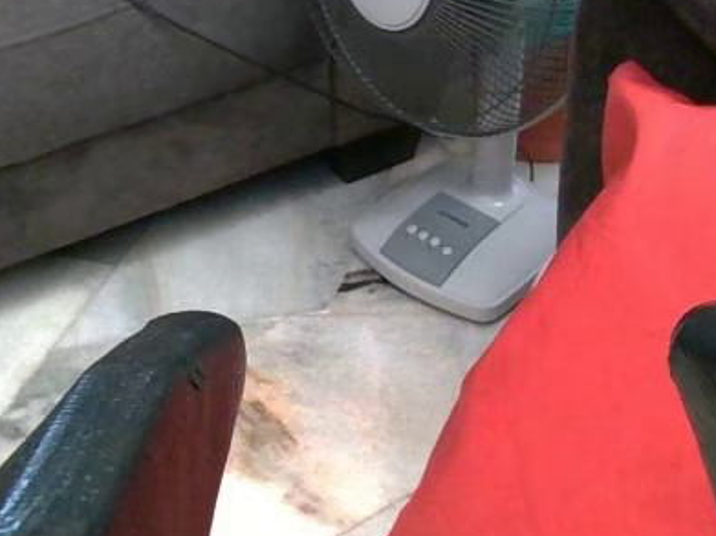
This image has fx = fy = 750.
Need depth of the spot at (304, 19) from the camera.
The spot at (304, 19) sits about 31 inches away.

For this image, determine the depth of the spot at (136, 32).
Approximately 28 inches.

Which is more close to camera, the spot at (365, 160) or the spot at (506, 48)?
The spot at (506, 48) is closer to the camera.

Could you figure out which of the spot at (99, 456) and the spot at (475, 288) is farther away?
The spot at (475, 288), I'd say.

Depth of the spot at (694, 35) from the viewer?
It's about 15 inches away.

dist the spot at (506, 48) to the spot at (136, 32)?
Close to 13 inches.

